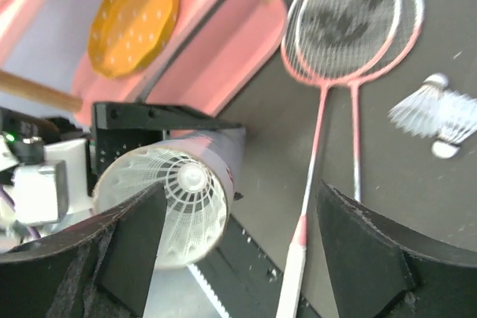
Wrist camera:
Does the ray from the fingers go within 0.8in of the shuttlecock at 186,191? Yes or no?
no

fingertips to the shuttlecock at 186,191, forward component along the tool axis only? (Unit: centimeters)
The shuttlecock at 186,191 is 1.4cm ahead.

